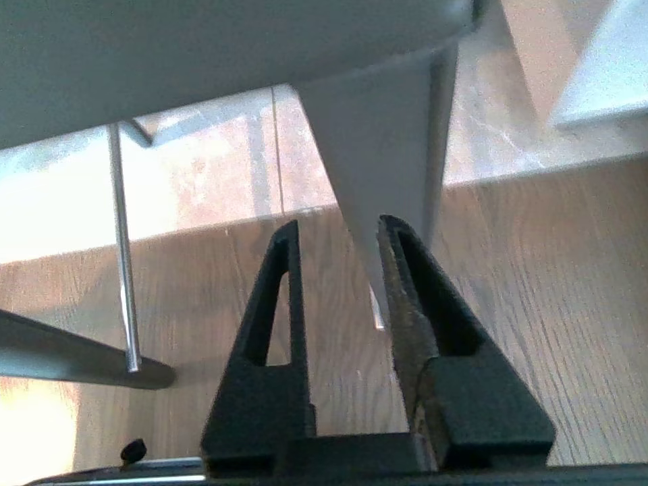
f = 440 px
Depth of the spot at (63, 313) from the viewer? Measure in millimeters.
about 680 millimetres
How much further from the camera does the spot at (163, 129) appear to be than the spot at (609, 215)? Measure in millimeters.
about 174 millimetres
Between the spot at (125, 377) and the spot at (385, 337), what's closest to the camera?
the spot at (125, 377)
